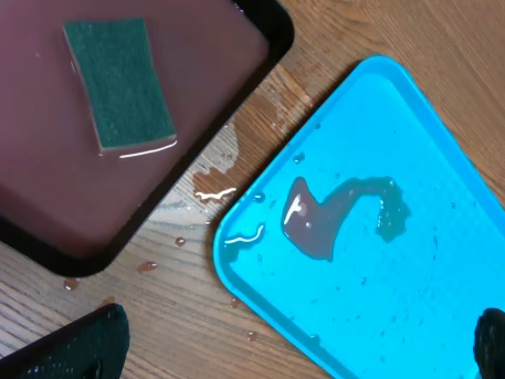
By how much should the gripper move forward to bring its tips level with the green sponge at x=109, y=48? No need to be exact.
About 20 centimeters.

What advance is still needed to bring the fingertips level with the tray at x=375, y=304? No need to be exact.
About 23 centimeters.

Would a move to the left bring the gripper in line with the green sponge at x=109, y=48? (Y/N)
Y.

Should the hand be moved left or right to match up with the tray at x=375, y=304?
Right.

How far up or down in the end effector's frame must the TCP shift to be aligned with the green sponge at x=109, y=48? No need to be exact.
6 centimeters up.

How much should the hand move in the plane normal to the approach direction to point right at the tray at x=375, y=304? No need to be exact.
8 centimeters right and 21 centimeters down.

